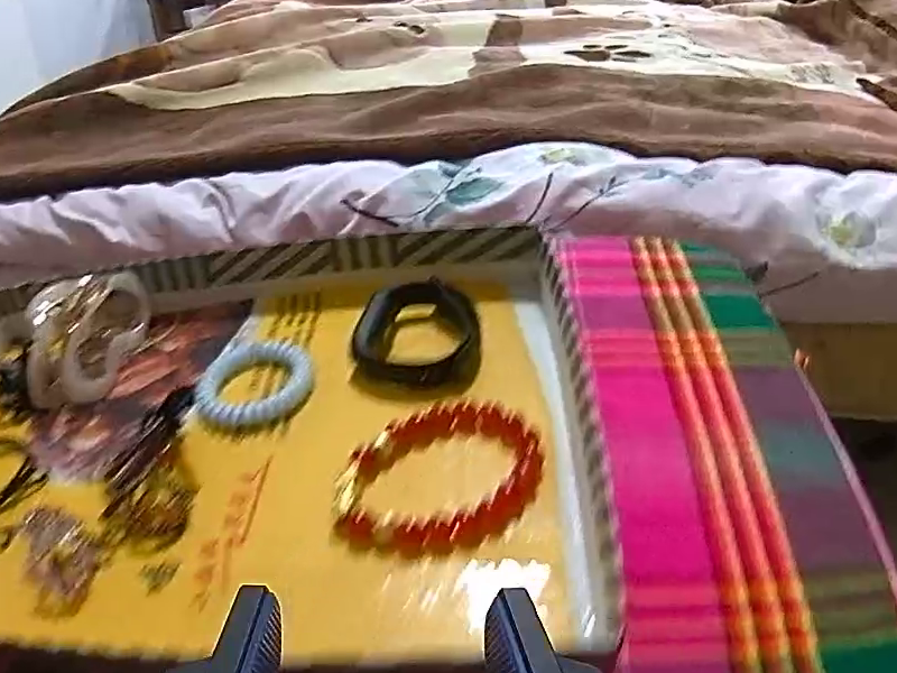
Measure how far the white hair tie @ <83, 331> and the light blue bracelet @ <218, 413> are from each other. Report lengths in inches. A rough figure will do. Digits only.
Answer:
3
